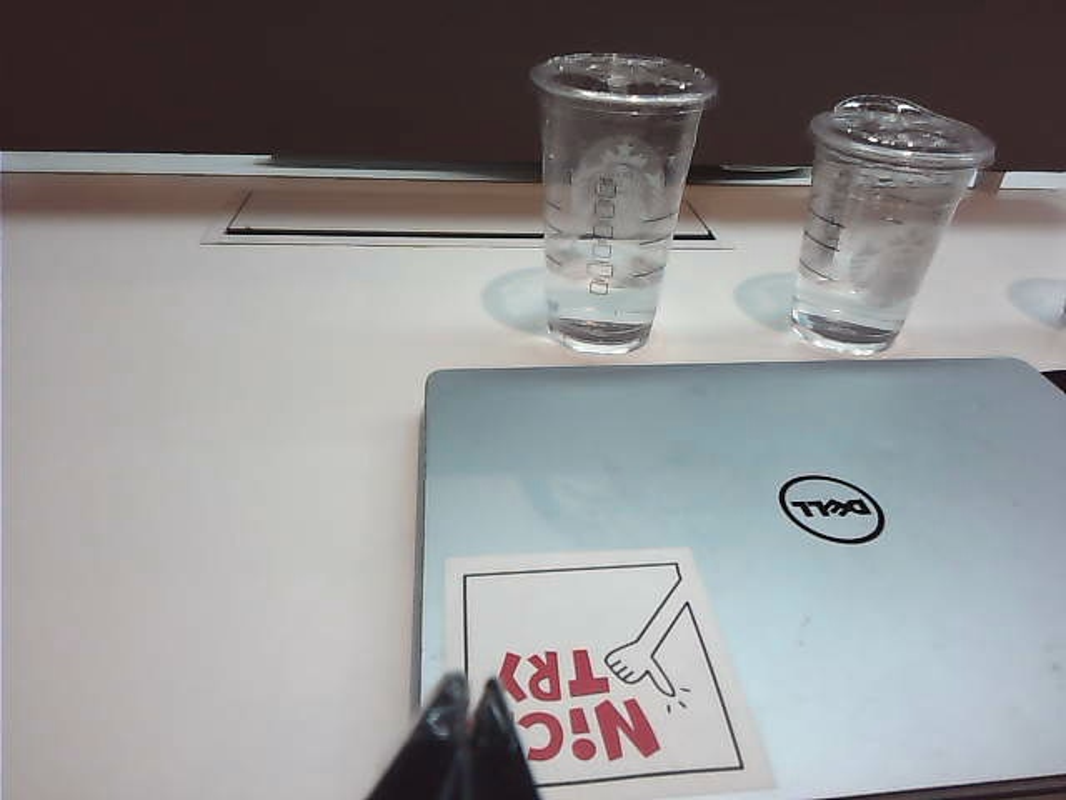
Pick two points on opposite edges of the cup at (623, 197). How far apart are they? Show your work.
True span ~ 15.9 cm
Endpoints: (623, 55), (623, 352)
Apparent span = 352 - 55 = 297 px
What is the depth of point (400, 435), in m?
0.370
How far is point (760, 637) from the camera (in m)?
0.251
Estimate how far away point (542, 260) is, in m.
0.559
